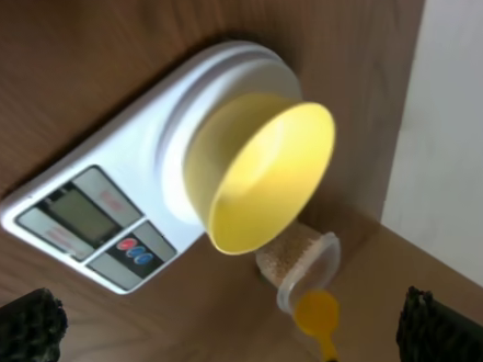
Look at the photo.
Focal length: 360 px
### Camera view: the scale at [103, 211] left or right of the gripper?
left

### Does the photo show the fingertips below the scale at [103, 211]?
Yes.

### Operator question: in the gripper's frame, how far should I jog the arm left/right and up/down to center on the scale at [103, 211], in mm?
In the gripper's own frame, pointing the fingers straight at the scale at [103, 211] calls for a shift of 87 millimetres left and 44 millimetres down.

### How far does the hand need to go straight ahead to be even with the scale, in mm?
132 millimetres from the fingertips.

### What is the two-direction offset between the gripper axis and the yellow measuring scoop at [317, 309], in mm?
The gripper should go 115 millimetres right and 303 millimetres down.

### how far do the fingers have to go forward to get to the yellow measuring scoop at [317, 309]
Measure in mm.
305 millimetres forward.

